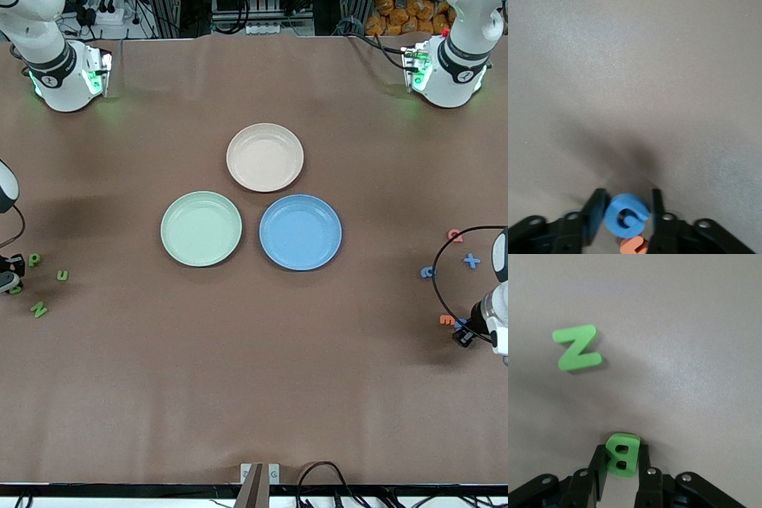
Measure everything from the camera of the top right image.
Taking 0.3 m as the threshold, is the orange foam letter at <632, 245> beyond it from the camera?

No

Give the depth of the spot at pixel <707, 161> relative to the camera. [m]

0.153

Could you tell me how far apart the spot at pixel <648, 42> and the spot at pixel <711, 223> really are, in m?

0.120

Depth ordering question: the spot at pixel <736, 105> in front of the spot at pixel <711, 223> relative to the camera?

No

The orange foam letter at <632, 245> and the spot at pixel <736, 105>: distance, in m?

0.131

